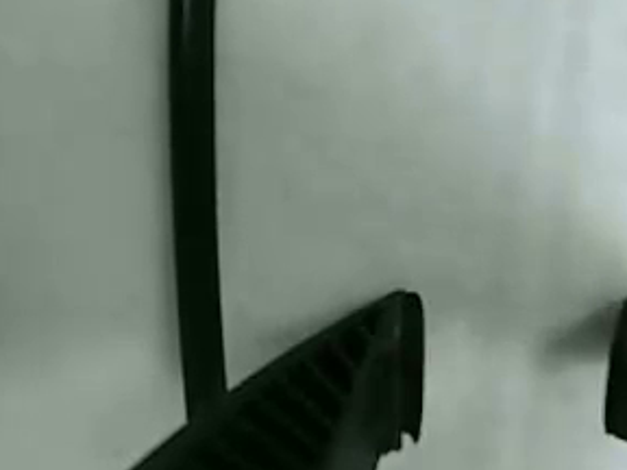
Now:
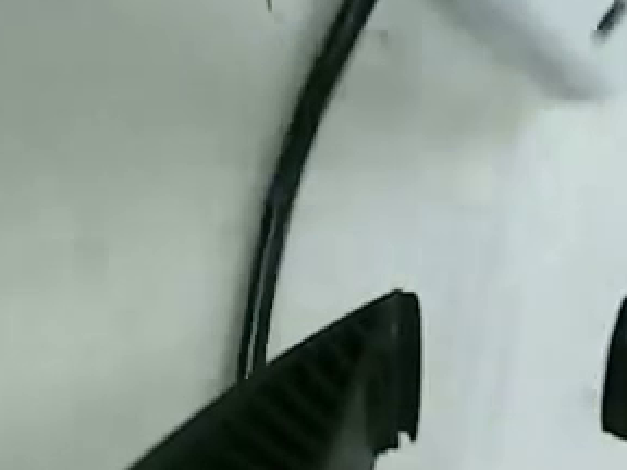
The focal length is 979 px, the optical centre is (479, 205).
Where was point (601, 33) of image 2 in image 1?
out of view
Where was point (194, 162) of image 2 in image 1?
out of view
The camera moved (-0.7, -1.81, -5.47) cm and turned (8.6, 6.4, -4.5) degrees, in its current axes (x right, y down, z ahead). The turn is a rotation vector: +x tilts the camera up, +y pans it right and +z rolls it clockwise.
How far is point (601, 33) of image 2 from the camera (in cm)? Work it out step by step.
Match in image 1: out of view, so can't triangulate
Estimated depth ≈ 13.2 cm
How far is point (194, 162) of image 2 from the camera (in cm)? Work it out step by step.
Match in image 1: out of view, so can't triangulate
Estimated depth ≈ 15.4 cm
